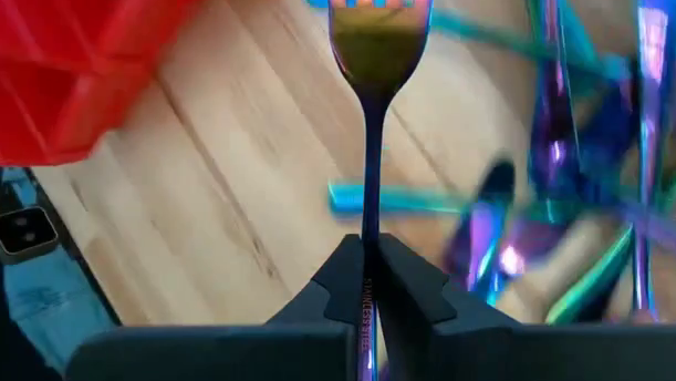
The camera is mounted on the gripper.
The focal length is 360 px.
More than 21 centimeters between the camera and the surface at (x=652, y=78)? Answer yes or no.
no
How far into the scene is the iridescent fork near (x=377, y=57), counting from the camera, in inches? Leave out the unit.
3.5
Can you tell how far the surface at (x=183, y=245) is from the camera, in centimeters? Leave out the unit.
28.0
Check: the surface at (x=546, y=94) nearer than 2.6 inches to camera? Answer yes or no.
no
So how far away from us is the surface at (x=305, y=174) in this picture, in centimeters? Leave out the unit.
20.8
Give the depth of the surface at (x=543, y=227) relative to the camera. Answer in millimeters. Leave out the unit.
155
